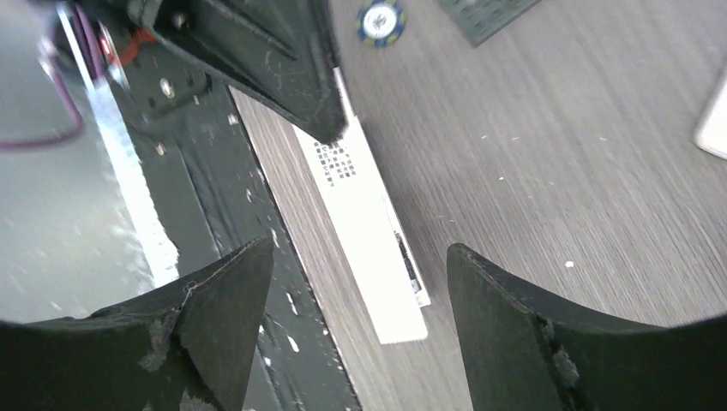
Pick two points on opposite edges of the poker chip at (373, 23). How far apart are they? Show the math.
Real size ≈ 3.9 cm
Edge pixels: (357, 23), (404, 23)
Apparent size = 404 - 357 = 47 px
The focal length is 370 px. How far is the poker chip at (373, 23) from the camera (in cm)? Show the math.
Depth = focal length · real size / apparent size = 370 · 3.9 / 47 = 30.7 cm
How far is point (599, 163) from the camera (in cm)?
27.3
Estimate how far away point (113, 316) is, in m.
0.071
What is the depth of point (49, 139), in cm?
34.2
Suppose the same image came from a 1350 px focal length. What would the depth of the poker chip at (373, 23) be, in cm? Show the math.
Depth = focal length · real size / apparent size = 1350 · 3.9 / 47 = 112.0 cm
